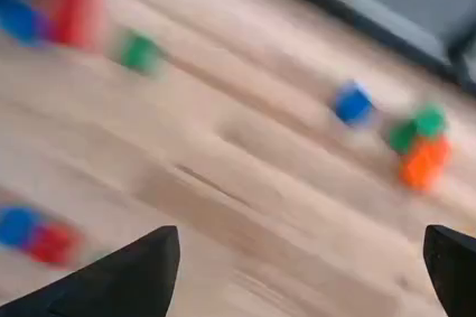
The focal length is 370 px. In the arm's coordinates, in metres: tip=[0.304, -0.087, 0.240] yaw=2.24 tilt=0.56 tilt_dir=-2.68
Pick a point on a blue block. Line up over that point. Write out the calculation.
Blue block: pixel (19, 220)
Where the gripper would land: (247, 243)
Offset right in the picture ≈ -0.198 m
Offset up in the picture ≈ 0.017 m
Picture right, in the arm's axes = (cos(yaw), sin(yaw)) = (cos(2.24), sin(2.24)) = (-0.620, 0.784)
Picture up, in the arm's axes = (-sin(yaw), cos(yaw)) = (-0.784, -0.620)
Move = offset right × picture right + offset up × picture up = -0.198 × (-0.620, 0.784) + 0.017 × (-0.784, -0.620) = (0.109, -0.166) m
Target = tip + move = (0.304, -0.087) + (0.109, -0.166) = (0.413, -0.253) m
Length of the move = √(0.109² + (-0.166)²) = 0.199 m
Already lined up (within 0.02 m)? 0.199 ≥ 0.02, so no
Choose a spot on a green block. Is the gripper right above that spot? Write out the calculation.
Green block: pixel (429, 120)
Where the gripper would land: (247, 243)
Offset right in the picture ≈ 0.171 m
Offset up in the picture ≈ 0.119 m
Picture right, in the arm's axes = (cos(yaw), sin(yaw)) = (cos(2.24), sin(2.24)) = (-0.620, 0.784)
Picture up, in the arm's axes = (-sin(yaw), cos(yaw)) = (-0.784, -0.620)
Move = offset right × picture right + offset up × picture up = 0.171 × (-0.620, 0.784) + 0.119 × (-0.784, -0.620) = (-0.199, 0.060) m
Target = tip + move = (0.304, -0.087) + (-0.199, 0.060) = (0.105, -0.027) m
Length of the move = √((-0.199)² + 0.060²) = 0.208 m
Lined up (within 0.02 m)? 0.208 ≥ 0.02, so no
